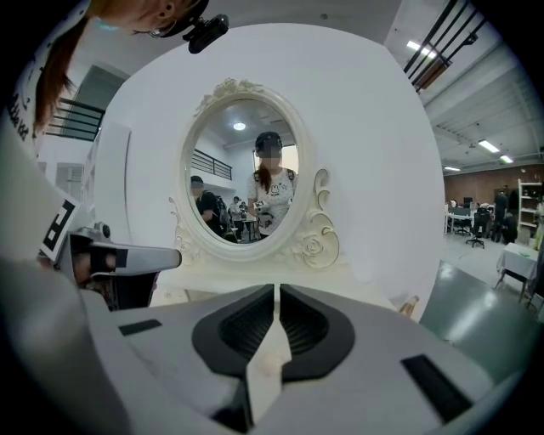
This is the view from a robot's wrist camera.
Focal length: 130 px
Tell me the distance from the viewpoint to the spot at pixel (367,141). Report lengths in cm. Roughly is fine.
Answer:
32 cm
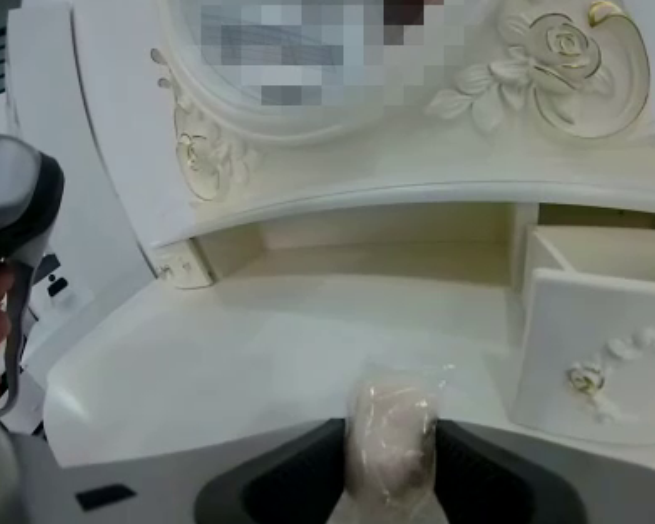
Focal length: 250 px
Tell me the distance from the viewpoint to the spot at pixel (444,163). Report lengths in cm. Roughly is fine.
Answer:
24 cm
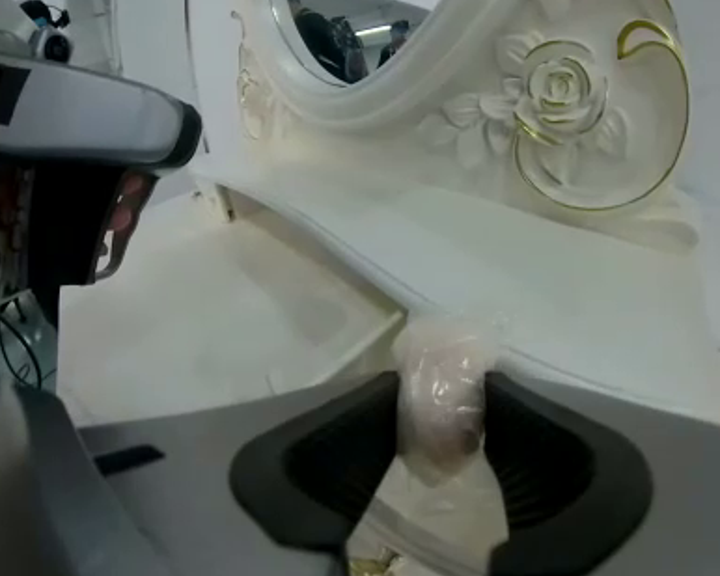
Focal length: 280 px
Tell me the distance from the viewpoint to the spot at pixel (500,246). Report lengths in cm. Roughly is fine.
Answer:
17 cm
